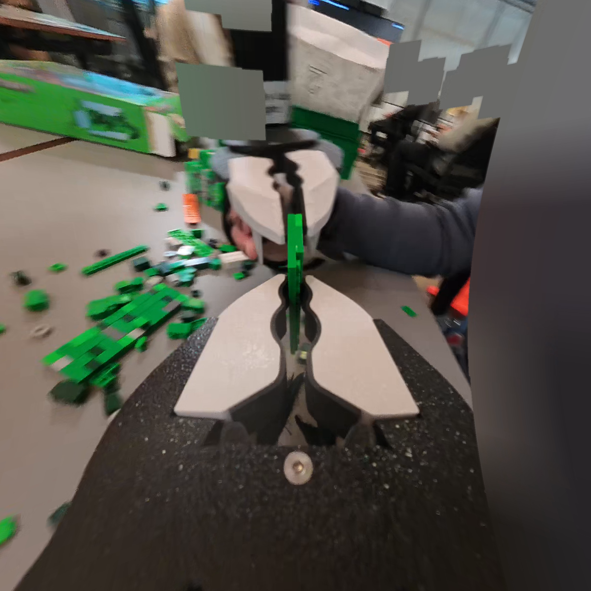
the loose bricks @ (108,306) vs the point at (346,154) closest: loose bricks @ (108,306)
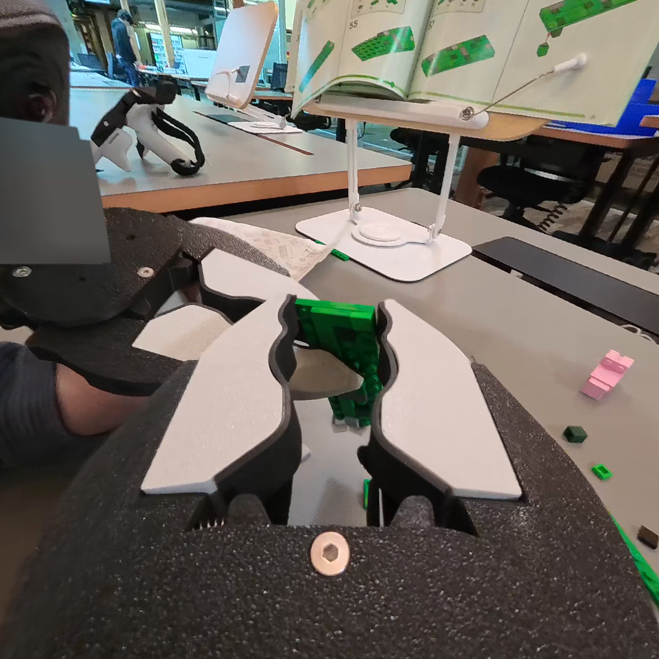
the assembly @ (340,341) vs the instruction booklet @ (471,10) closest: assembly
